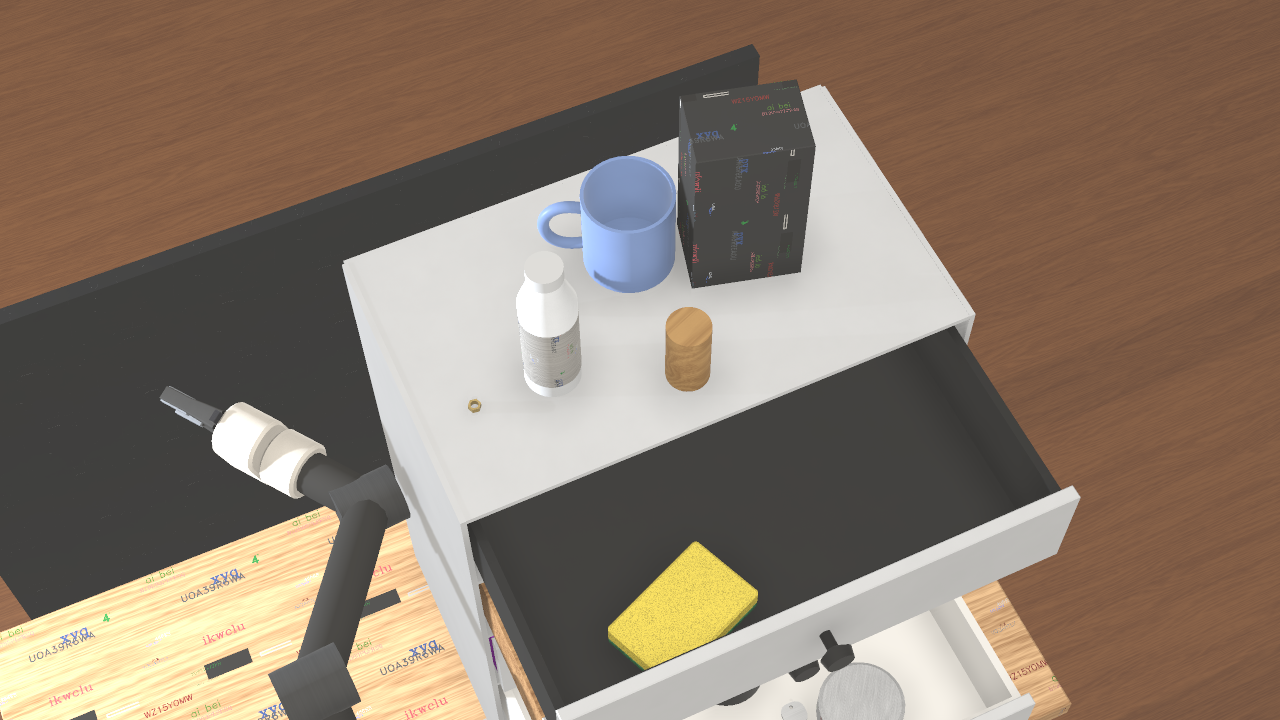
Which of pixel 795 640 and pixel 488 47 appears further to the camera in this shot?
pixel 488 47

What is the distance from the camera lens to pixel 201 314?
7.024 ft

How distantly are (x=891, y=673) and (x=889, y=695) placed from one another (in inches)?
2.03

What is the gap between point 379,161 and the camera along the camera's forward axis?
3535mm

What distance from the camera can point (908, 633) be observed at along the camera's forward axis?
74.50 inches

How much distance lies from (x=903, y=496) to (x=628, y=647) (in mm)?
278

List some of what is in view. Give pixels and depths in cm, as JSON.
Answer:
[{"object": "box", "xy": [743, 182], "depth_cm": 145.7}, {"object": "mug", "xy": [626, 207], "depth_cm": 159.5}]

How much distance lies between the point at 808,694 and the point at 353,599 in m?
0.489

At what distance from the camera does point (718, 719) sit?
72.67 inches

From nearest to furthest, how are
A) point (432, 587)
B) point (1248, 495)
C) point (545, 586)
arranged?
1. point (545, 586)
2. point (432, 587)
3. point (1248, 495)

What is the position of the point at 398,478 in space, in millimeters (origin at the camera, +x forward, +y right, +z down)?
(1884, -244, 120)

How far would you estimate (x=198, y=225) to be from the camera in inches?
136.19

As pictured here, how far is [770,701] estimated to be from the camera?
1.855 meters

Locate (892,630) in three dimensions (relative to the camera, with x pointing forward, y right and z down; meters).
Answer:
(1.894, 0.257, 0.275)

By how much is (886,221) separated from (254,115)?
223.2cm

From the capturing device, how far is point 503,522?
62.30 inches

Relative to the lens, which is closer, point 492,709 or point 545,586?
point 545,586

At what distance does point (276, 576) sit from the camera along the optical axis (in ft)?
6.768
